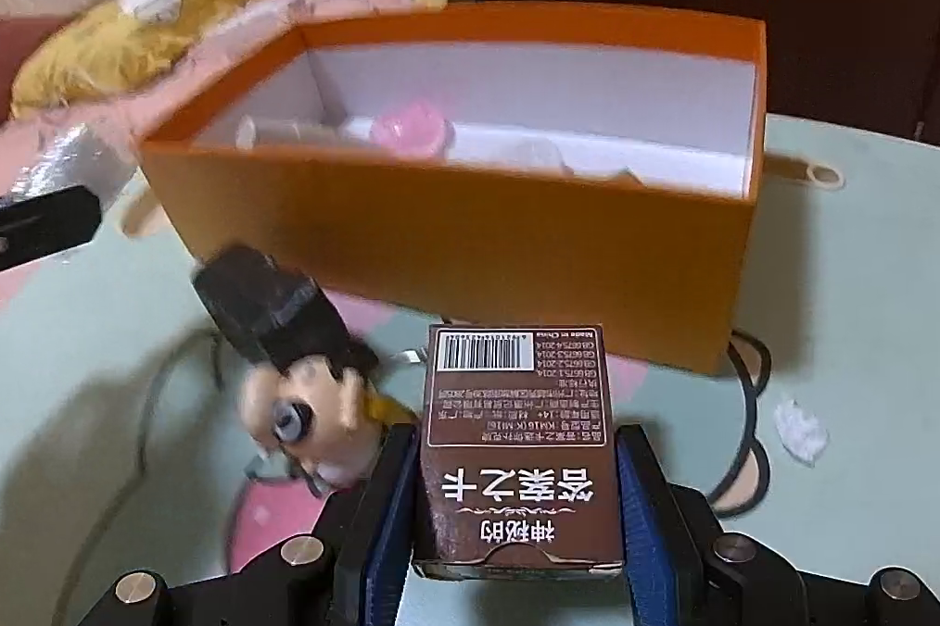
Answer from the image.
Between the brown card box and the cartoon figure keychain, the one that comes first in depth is the brown card box.
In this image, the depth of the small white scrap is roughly 15.1 centimetres.
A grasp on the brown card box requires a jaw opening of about 3.8 centimetres.
